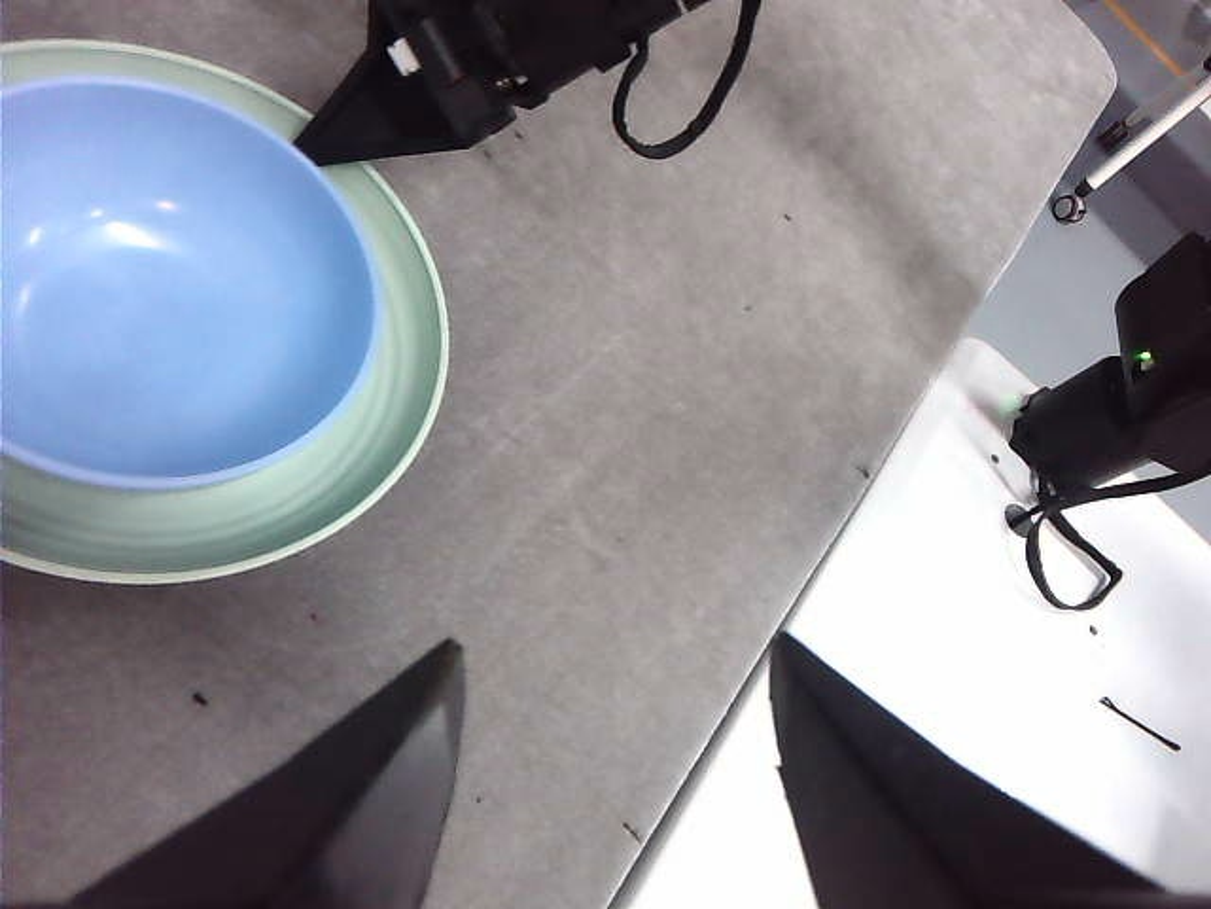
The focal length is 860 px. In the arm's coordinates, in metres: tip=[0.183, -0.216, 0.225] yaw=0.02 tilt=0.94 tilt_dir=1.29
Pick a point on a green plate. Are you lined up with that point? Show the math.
Green plate: pixel (65, 529)
Going straight down, the gripper lands at: (399, 832)
Offset right in the picture ≈ -0.113 m
Offset up in the picture ≈ 0.073 m
Picture right, in the arm's axes = (cos(yaw), sin(yaw)) = (cos(0.02), sin(0.02)) = (1.000, 0.020)
Picture up, in the arm's axes = (-sin(yaw), cos(yaw)) = (-0.020, 1.000)
Move = offset right · picture right + offset up · picture up = -0.113 · (1.000, 0.020) + 0.073 · (-0.020, 1.000) = (-0.114, 0.071) m
Target = tip + move = (0.183, -0.216) + (-0.114, 0.071) = (0.069, -0.145) m
Length of the move = √((-0.114)² + 0.071²) = 0.134 m
Lined up (within 0.02 m)? 0.134 ≥ 0.02, so no
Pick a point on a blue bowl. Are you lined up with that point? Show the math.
Blue bowl: pixel (192, 302)
Going straight down, the gripper lands at: (399, 832)
Offset right in the picture ≈ -0.099 m
Offset up in the picture ≈ 0.165 m
Picture right, in the arm's axes = (cos(yaw), sin(yaw)) = (cos(0.02), sin(0.02)) = (1.000, 0.020)
Picture up, in the arm's axes = (-sin(yaw), cos(yaw)) = (-0.020, 1.000)
Move = offset right · picture right + offset up · picture up = -0.099 · (1.000, 0.020) + 0.165 · (-0.020, 1.000) = (-0.102, 0.163) m
Target = tip + move = (0.183, -0.216) + (-0.102, 0.163) = (0.081, -0.053) m
Length of the move = √((-0.102)² + 0.163²) = 0.192 m
Lined up (within 0.02 m)? 0.192 ≥ 0.02, so no
